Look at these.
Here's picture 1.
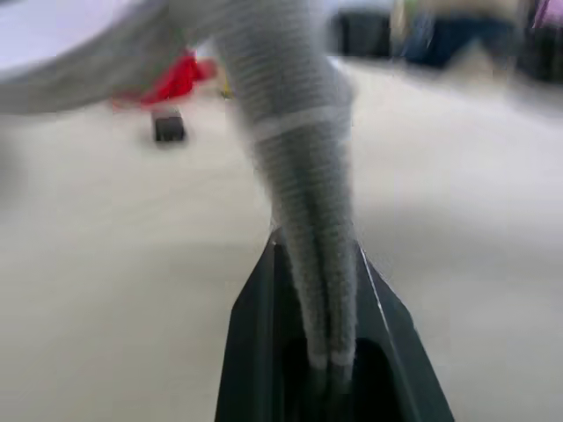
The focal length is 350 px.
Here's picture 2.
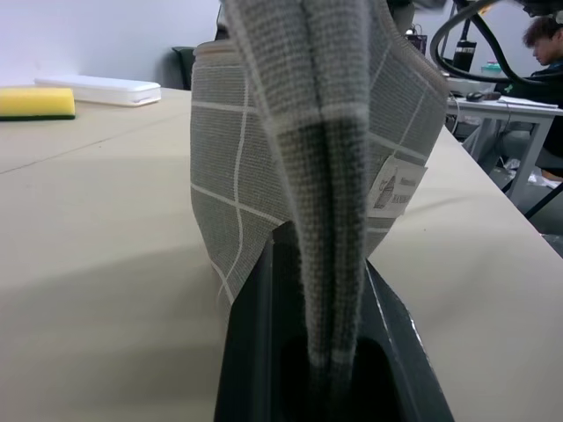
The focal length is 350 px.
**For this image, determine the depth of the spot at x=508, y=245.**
24.5 centimeters

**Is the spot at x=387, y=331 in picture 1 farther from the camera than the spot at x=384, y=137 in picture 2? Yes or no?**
No

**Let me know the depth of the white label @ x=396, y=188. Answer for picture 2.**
14.0 centimeters

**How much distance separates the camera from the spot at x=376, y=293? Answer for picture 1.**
6.8 centimeters

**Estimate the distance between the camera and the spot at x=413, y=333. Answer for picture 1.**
6.4 centimeters

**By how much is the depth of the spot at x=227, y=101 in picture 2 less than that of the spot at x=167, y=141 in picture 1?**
29.6 centimeters

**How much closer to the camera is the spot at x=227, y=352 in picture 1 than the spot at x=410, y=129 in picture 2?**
6.4 centimeters

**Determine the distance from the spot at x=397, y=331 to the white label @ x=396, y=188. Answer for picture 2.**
8.5 centimeters

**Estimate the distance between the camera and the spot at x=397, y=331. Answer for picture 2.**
6.5 centimeters

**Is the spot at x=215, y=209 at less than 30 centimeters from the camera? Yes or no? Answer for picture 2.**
Yes

